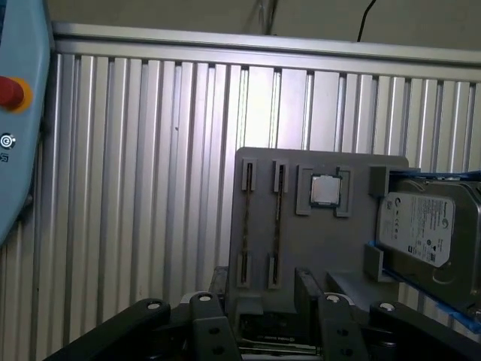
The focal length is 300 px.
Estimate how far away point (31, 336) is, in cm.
36.0
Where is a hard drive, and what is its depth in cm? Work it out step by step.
Position in the image: (425, 226)
Edges: (428, 179), (428, 293)
Size in pixels = 293 - 179 = 114 px
Actual size ≈ 10.0 cm
Depth = focal length · actual size / size in pixels = 300 · 10.0 / 114 = 26.3 cm
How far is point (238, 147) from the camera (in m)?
0.356
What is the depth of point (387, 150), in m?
0.358
